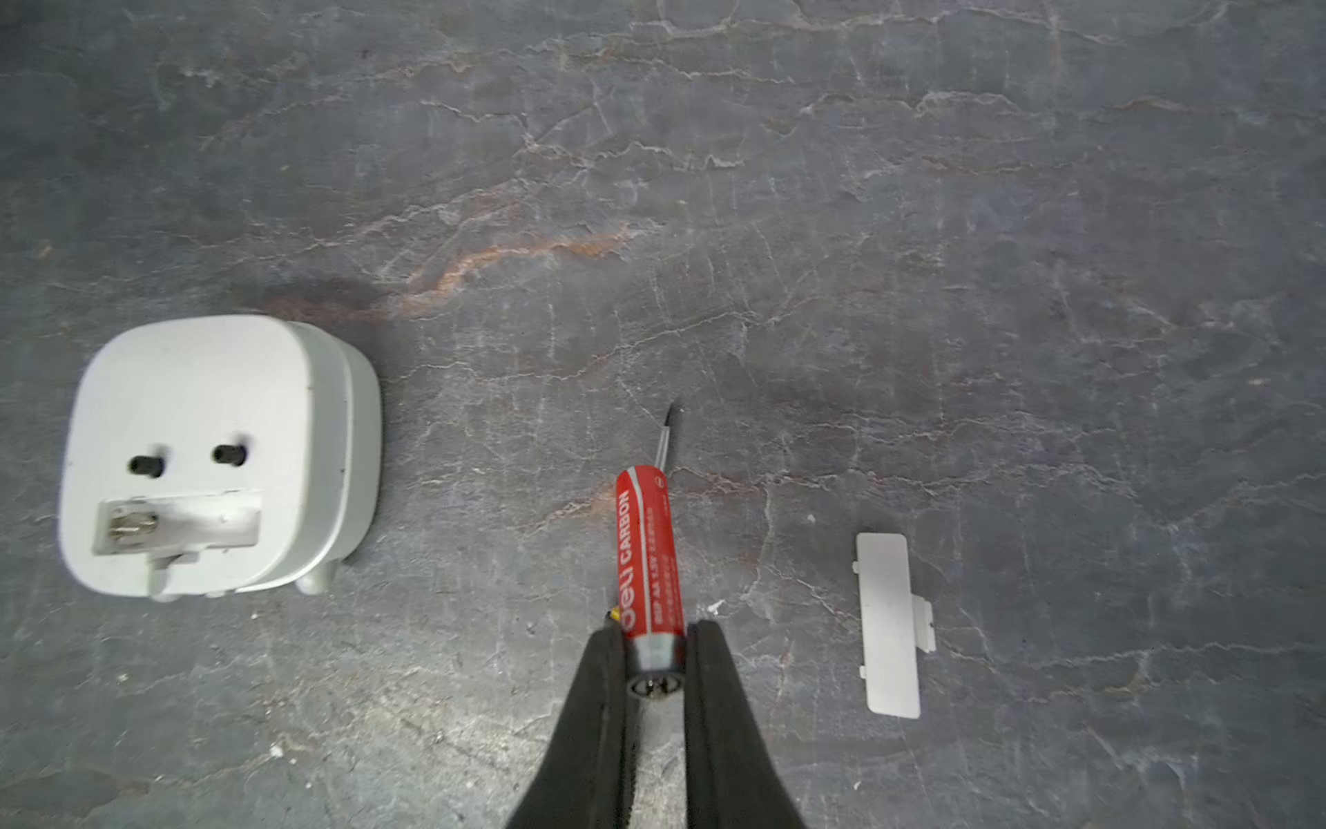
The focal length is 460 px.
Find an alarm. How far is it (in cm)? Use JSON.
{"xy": [208, 430], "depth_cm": 15.9}
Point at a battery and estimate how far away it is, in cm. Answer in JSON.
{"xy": [647, 554], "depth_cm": 10.1}
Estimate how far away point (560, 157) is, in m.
0.210
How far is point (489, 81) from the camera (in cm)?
21.9
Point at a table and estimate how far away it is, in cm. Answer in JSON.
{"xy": [934, 215], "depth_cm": 19.4}
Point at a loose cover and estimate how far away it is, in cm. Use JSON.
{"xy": [889, 623], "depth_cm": 16.8}
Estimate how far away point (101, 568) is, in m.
0.155
